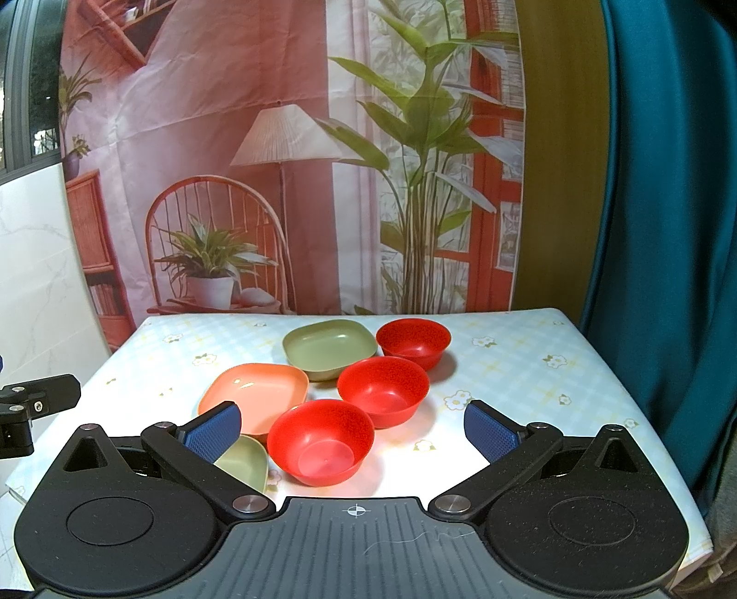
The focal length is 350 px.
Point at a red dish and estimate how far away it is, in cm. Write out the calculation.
Position in the image: (418, 340)
Edge pixels: (380, 327), (444, 350)
Size in the image = √((444 − 380)² + (350 − 327)²) = 68 px
True size ≈ 10.9 cm
Depth = focal length × true size ÷ size in the image = 350 × 10.9 ÷ 68 = 56.1 cm
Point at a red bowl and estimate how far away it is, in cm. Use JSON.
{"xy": [318, 442], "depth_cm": 40.1}
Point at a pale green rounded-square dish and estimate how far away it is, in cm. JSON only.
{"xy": [323, 348], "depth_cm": 59.2}
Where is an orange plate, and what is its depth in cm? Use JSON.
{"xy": [265, 390], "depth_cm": 49.6}
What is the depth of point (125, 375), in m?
0.542
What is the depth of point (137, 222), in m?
0.754
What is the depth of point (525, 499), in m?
0.054
